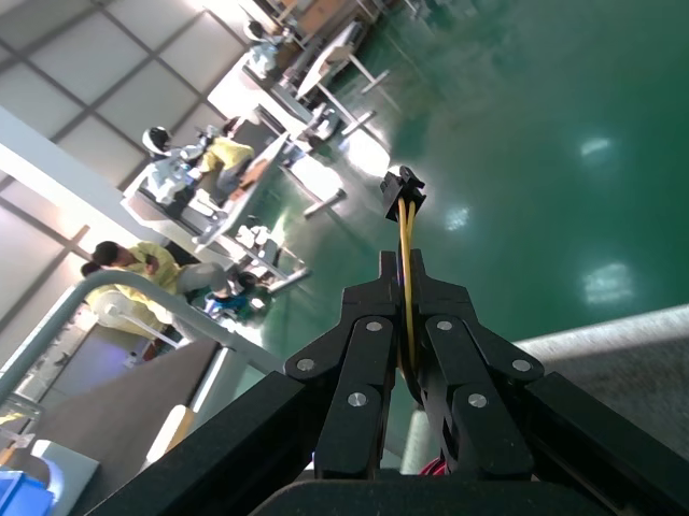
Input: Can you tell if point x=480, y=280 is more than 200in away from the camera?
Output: no
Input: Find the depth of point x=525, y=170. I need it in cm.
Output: ~246.6cm
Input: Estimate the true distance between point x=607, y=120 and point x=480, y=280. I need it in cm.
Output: ~97.9cm
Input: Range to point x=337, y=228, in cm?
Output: ~392.2cm
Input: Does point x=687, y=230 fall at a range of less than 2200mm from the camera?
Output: yes
